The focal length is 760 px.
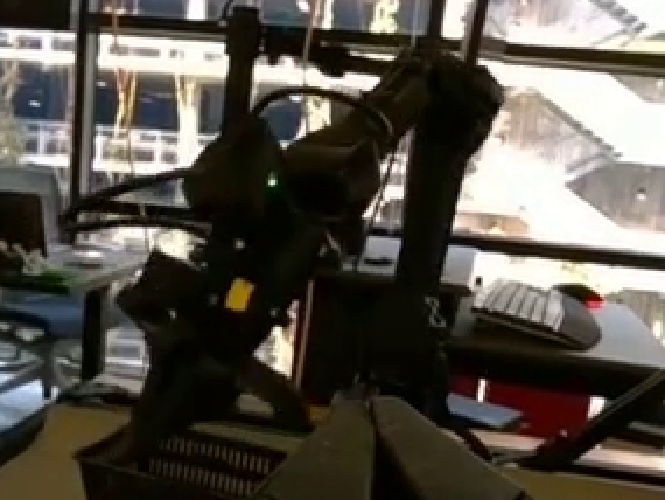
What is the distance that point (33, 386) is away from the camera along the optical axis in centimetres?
315.7

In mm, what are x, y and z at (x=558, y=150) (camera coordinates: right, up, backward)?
(887, 386, -3105)

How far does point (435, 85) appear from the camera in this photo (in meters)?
0.727

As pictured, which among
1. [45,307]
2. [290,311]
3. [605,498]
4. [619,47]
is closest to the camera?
[290,311]

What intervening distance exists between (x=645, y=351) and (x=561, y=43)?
215.3 cm

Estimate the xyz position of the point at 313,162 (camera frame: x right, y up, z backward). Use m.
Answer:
(-0.015, 0.064, -0.574)

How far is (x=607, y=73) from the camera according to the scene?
3.063 m

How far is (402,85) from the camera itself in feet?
2.257

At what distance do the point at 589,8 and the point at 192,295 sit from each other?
2.924 meters

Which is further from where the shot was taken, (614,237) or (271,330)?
(614,237)

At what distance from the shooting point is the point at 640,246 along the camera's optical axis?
311.7 cm

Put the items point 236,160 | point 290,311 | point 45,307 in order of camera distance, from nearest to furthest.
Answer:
1. point 236,160
2. point 290,311
3. point 45,307

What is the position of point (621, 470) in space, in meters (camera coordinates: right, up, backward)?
(0.303, -0.233, -0.804)

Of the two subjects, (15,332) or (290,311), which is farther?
(15,332)

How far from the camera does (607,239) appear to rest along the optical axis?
3.122 m

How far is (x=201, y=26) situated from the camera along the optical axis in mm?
3163

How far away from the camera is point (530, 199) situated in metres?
3.126

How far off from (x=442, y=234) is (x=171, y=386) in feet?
1.148

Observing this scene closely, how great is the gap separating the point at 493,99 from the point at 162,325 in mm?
411

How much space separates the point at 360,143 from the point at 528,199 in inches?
104.07

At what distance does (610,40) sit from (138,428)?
2953 millimetres

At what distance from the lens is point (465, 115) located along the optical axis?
2.467 ft
